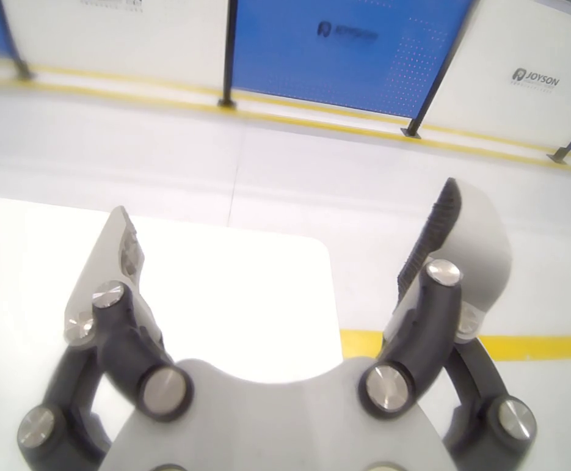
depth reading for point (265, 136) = 1.7 m.
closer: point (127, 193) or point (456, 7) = Point (127, 193).
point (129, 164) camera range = 1.4 m.
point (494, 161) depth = 2.0 m.
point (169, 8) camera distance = 1.5 m.
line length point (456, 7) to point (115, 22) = 2.1 m.
